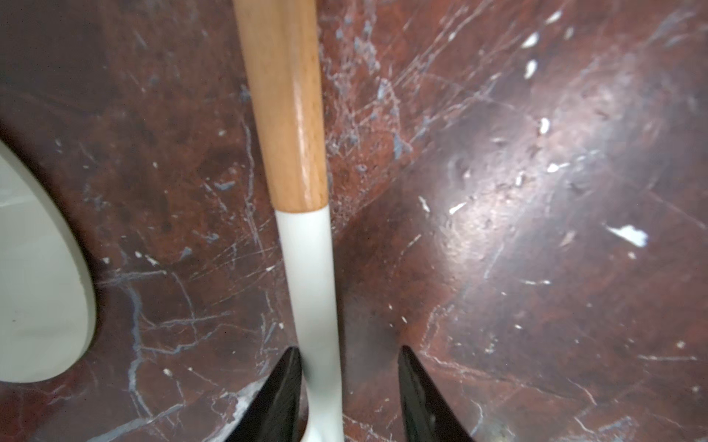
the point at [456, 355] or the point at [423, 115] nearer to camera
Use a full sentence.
When the point at [456, 355] and the point at [423, 115] are compared by distance to the camera, the closer is the point at [423, 115].

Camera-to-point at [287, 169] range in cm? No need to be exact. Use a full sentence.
The distance between the lens and the point at [287, 169] is 7cm.

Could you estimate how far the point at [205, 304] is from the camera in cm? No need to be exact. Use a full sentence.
The distance from the camera to the point at [205, 304] comes out to 10cm.

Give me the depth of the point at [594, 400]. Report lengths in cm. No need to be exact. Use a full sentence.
From the viewpoint of this photo, the point at [594, 400] is 10cm away.

